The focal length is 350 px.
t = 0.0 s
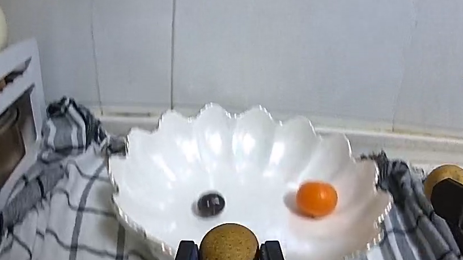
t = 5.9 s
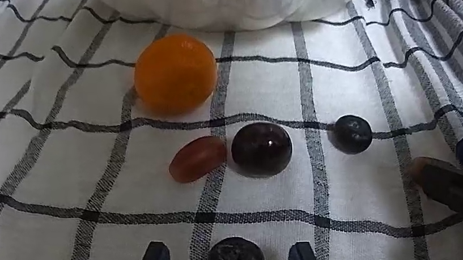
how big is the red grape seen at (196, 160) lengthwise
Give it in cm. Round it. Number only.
3
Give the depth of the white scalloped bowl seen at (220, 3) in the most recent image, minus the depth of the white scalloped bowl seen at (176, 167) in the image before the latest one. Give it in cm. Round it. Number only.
-21
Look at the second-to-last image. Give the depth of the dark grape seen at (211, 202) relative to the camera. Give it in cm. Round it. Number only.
36
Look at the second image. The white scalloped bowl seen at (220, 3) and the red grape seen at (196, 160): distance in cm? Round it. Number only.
10
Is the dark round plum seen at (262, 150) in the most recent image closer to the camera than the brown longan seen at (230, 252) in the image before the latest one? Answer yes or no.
No.
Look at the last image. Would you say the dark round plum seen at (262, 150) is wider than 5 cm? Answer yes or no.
No.
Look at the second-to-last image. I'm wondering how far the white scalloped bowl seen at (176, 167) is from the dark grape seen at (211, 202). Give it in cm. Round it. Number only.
8
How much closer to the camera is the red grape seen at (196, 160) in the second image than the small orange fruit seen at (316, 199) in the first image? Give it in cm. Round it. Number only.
20
